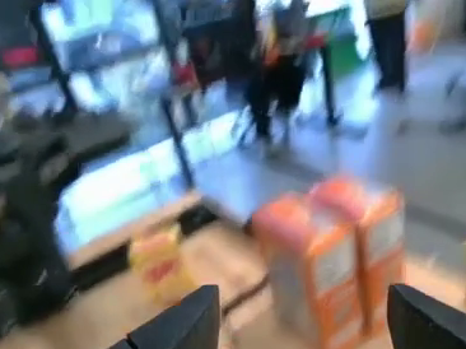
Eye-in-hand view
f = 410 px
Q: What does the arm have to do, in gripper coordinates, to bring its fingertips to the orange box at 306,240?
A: 1.3cm right, then 4.9cm down, then 16.3cm forward
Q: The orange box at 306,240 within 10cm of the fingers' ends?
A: nope
